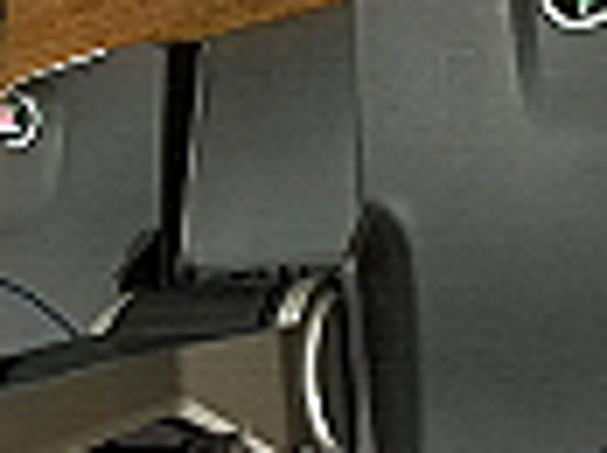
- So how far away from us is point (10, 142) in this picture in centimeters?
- Approx. 67.1 centimeters
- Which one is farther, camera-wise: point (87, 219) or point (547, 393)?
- Point (87, 219)
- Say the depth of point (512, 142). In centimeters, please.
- Approx. 42.8 centimeters
